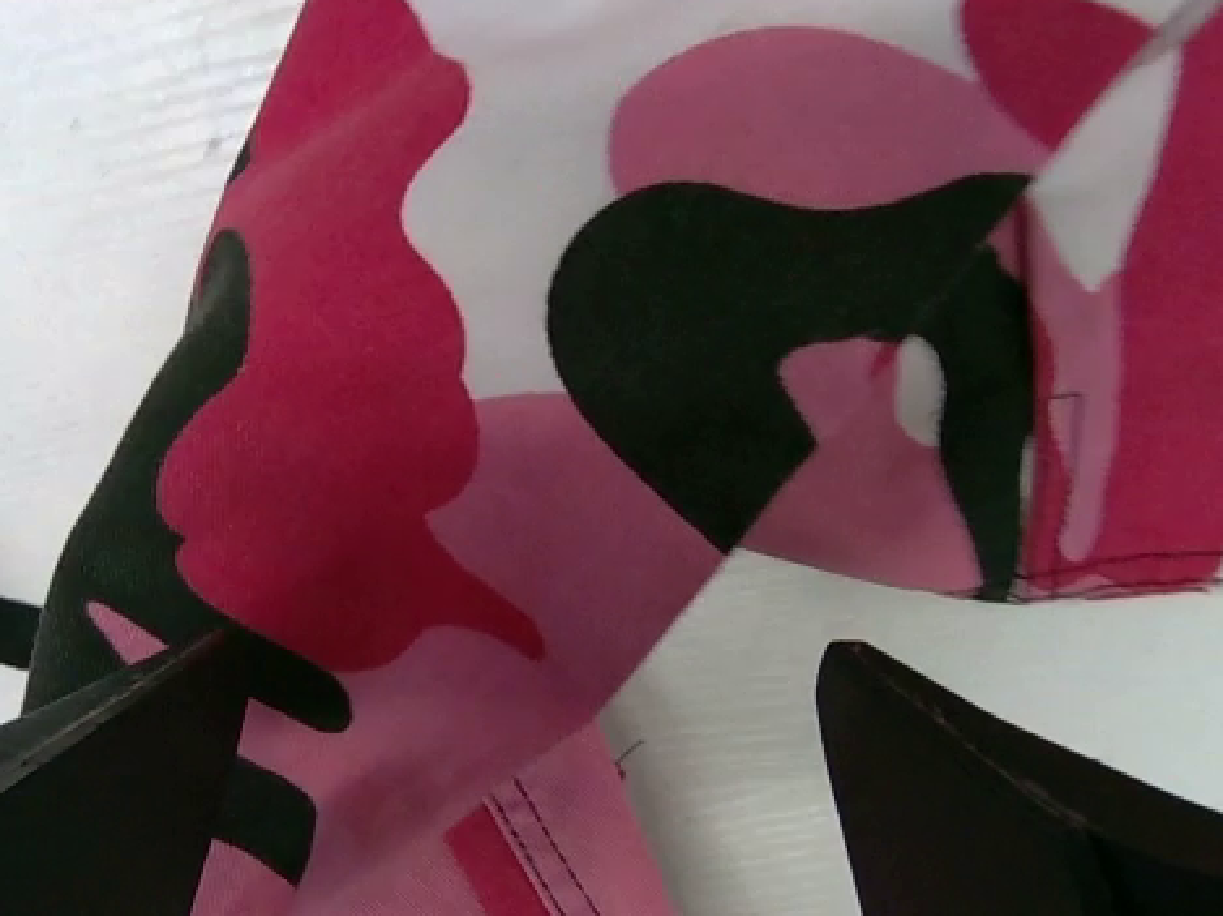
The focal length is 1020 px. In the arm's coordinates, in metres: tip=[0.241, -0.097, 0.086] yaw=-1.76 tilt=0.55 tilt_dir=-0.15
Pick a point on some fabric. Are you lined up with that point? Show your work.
Fabric: pixel (530, 241)
Where the gripper would land: (552, 511)
Error right in the image ~ 0.000 m
Error up in the image ~ 0.058 m
Image right, in the arm's axes = (cos(yaw), sin(yaw)) = (cos(-1.76), sin(-1.76)) = (-0.188, -0.982)
Image up, in the arm's axes = (-sin(yaw), cos(yaw)) = (0.982, -0.188)
Move = error right * image right + error up * image up = 0.000 * (-0.188, -0.982) + 0.058 * (0.982, -0.188) = (0.057, -0.011) m
Target = tip + move = (0.241, -0.097) + (0.057, -0.011) = (0.298, -0.108) m
Length of the move = sqrt(0.057**2 + (-0.011)**2) = 0.058 m
Lined up (within 0.02 m)? 0.058 >= 0.02, so no
